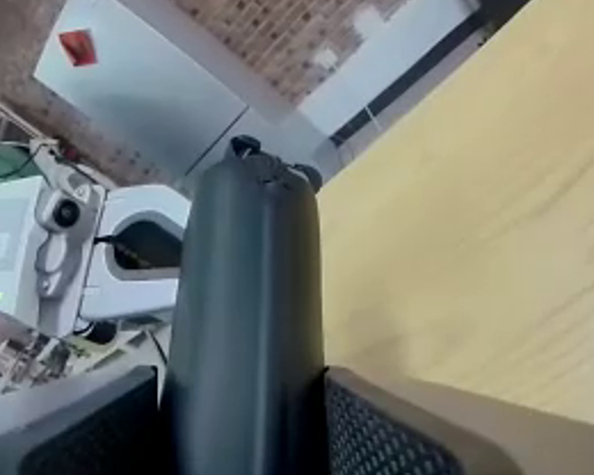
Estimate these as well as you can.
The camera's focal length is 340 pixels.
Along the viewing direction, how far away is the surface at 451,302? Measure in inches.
Close to 8.9 in.
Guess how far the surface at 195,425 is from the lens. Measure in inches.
That's 3.5 in.
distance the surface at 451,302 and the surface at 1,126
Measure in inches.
Straight line: 108.3 in.
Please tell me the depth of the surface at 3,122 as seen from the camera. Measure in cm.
I'd say 176.4 cm.
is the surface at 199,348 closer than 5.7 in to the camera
yes
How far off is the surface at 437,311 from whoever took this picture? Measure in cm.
Roughly 23.0 cm.
